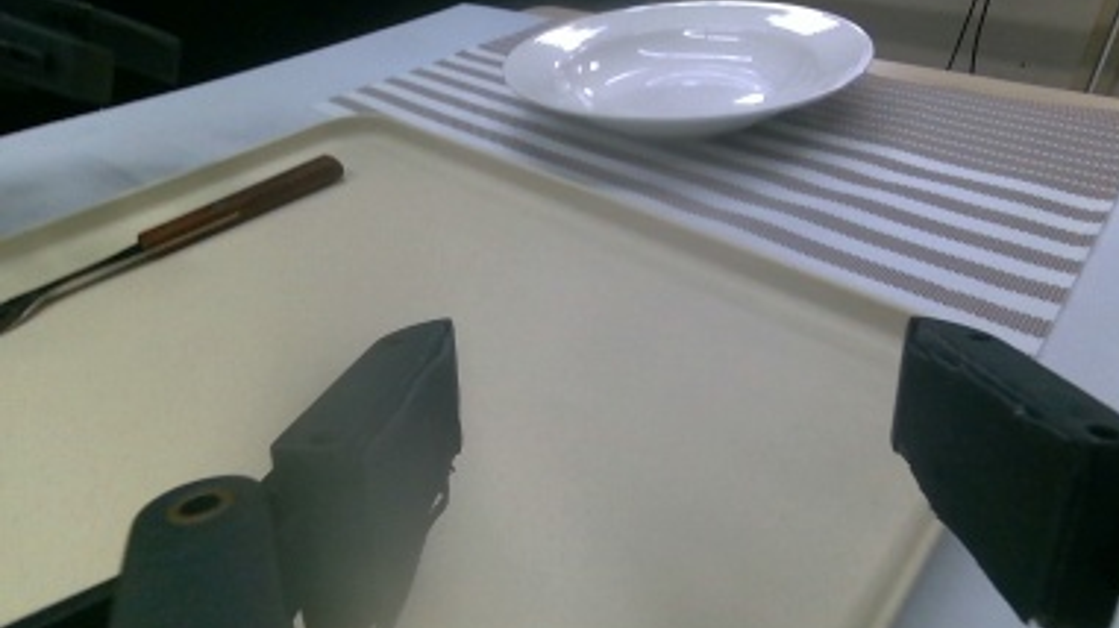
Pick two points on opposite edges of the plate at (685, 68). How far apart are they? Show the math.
Real size ≈ 19.5 cm
Opposite edges: (509, 82), (869, 55)
Size in the image = √((869 - 509)² + (82 - 55)²) = 361 px
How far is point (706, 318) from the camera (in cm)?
22.9
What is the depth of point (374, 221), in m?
0.302
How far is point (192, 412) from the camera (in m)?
0.210
